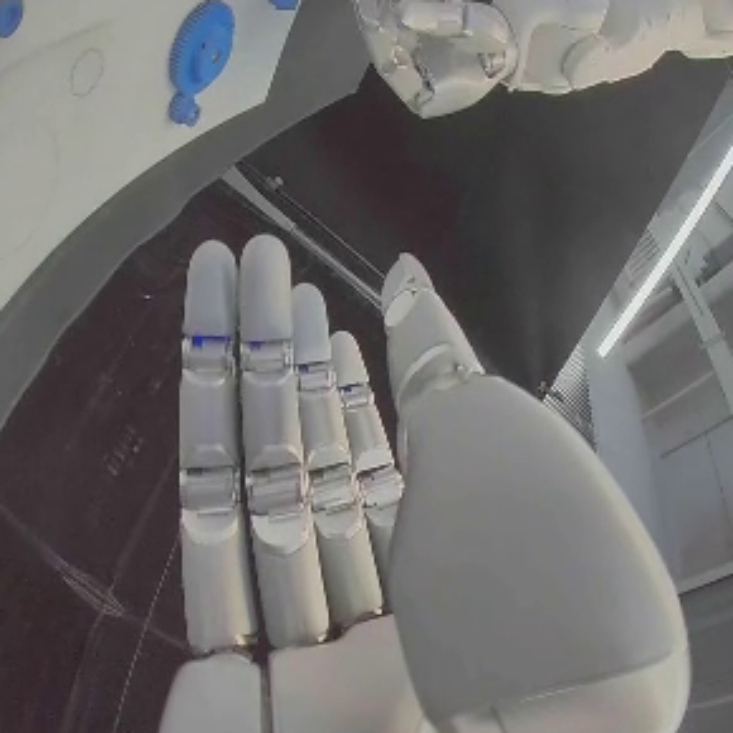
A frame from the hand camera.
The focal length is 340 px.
Q1. Any idea how far the spot at pixel (666, 324) is from the spot at pixel (628, 203)?
[A] 0.949m
[B] 2.002m
A1. B

Q2. Next: the spot at pixel (623, 140) or the spot at pixel (291, 59), which is closer to the camera?
[A] the spot at pixel (623, 140)
[B] the spot at pixel (291, 59)
A2. B

Q3. Is it the spot at pixel (628, 203) or the spot at pixel (666, 324) that's closer to the camera?
[A] the spot at pixel (666, 324)
[B] the spot at pixel (628, 203)
A3. B

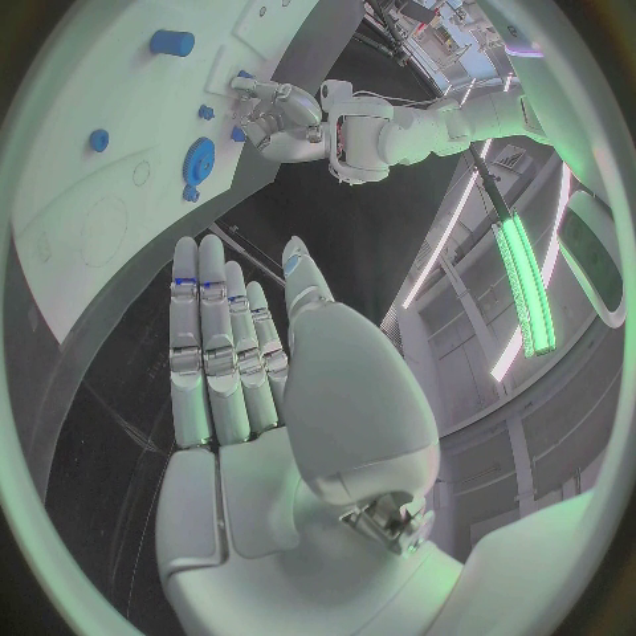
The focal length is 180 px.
Q4. Any idea how far the spot at pixel (463, 325) is from the spot at pixel (166, 435)?
[A] 1.630m
[B] 3.367m
A4. B

Q5. Next: the spot at pixel (166, 435) or the spot at pixel (402, 240), which is closer to the camera?
[A] the spot at pixel (166, 435)
[B] the spot at pixel (402, 240)
A5. A

Q6. Is it the spot at pixel (463, 325) or the spot at pixel (354, 213) that's closer to the camera?
[A] the spot at pixel (354, 213)
[B] the spot at pixel (463, 325)
A6. A

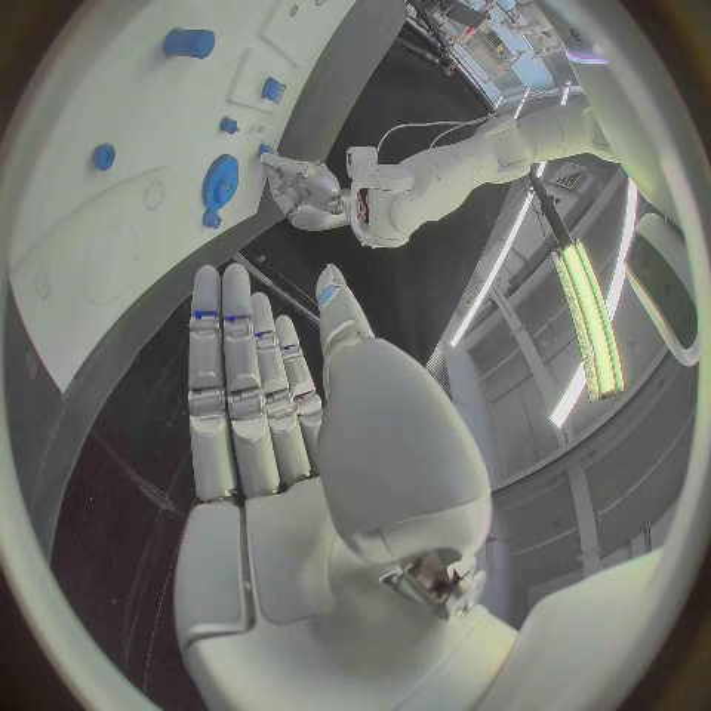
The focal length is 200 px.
Q7. Any idea how far the spot at pixel (511, 390) is from the spot at pixel (308, 147)?
[A] 3.020m
[B] 1.753m
A7. A

Q8. Next: the spot at pixel (191, 280) or the spot at pixel (308, 147), which is closer to the camera?
[A] the spot at pixel (308, 147)
[B] the spot at pixel (191, 280)
A8. B

Q9. Is it the spot at pixel (193, 274) or the spot at pixel (301, 291) that's closer to the camera?
[A] the spot at pixel (301, 291)
[B] the spot at pixel (193, 274)
A9. B

